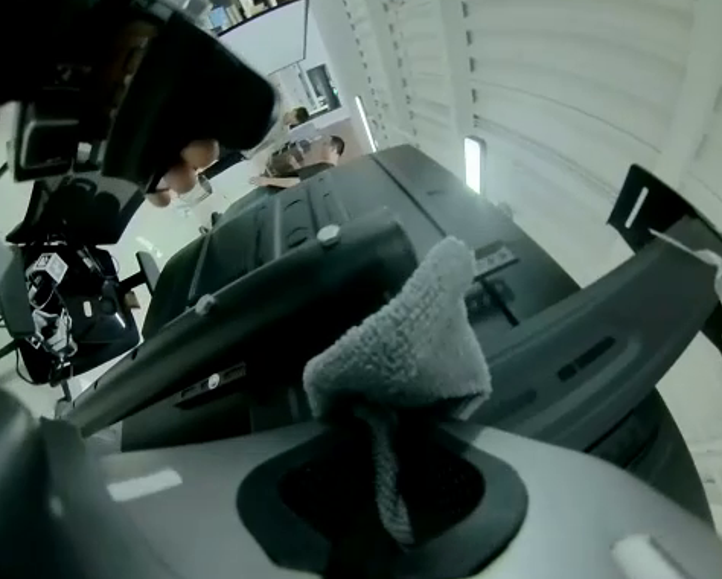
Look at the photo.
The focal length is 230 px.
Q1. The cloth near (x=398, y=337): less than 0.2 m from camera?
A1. yes

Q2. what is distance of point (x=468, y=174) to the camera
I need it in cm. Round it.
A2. That's 159 cm.

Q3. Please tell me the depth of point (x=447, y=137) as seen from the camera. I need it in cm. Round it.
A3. Looks like 225 cm.

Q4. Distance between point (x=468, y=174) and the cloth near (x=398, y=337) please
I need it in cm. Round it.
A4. Close to 196 cm.

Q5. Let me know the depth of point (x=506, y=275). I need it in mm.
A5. 233 mm or so.

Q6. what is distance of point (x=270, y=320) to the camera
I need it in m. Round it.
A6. Maybe 0.14 m.

